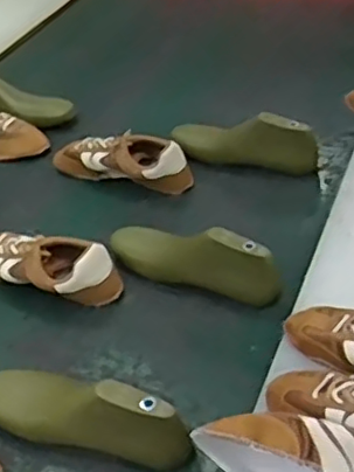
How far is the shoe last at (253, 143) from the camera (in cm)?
120.0
